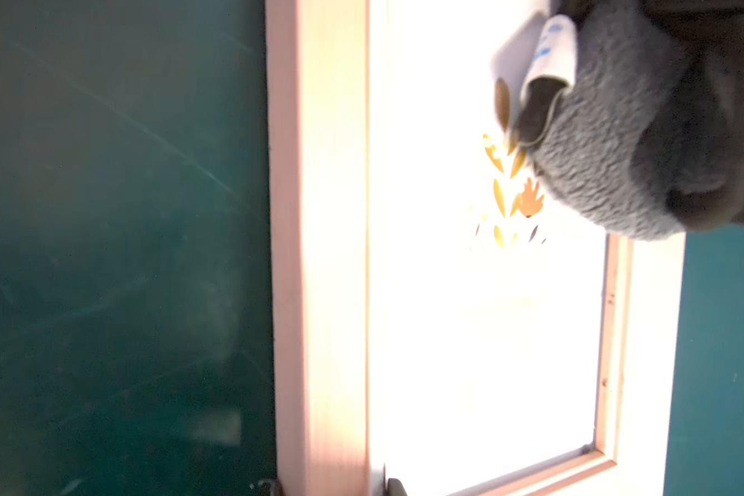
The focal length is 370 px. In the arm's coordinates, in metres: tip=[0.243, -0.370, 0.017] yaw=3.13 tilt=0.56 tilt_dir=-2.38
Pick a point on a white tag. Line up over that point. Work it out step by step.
White tag: at (551, 47)
Going straight down, the gripper lands at: (332, 469)
Offset right in the image ~ 0.064 m
Offset up in the image ~ 0.106 m
Image right, in the arm's axes = (cos(yaw), sin(yaw)) = (cos(3.13), sin(3.13)) = (-1.000, 0.012)
Image up, in the arm's axes = (-sin(yaw), cos(yaw)) = (-0.012, -1.000)
Move = offset right * image right + offset up * image up = 0.064 * (-1.000, 0.012) + 0.106 * (-0.012, -1.000) = (-0.065, -0.105) m
Target = tip + move = (0.243, -0.370) + (-0.065, -0.105) = (0.178, -0.475) m
Distance to move = sqrt((-0.065)**2 + (-0.105)**2) = 0.123 m
Already lined up (within 0.02 m)? 0.123 >= 0.02, so no
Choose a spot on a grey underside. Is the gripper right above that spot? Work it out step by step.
Grey underside: at (620, 146)
Going straight down, the gripper lands at: (332, 469)
Offset right in the image ~ 0.075 m
Offset up in the image ~ 0.079 m
Image right, in the arm's axes = (cos(yaw), sin(yaw)) = (cos(3.13), sin(3.13)) = (-1.000, 0.012)
Image up, in the arm's axes = (-sin(yaw), cos(yaw)) = (-0.012, -1.000)
Move = offset right * image right + offset up * image up = 0.075 * (-1.000, 0.012) + 0.079 * (-0.012, -1.000) = (-0.076, -0.078) m
Target = tip + move = (0.243, -0.370) + (-0.076, -0.078) = (0.167, -0.448) m
Distance to move = sqrt((-0.076)**2 + (-0.078)**2) = 0.109 m
Lined up (within 0.02 m)? 0.109 >= 0.02, so no
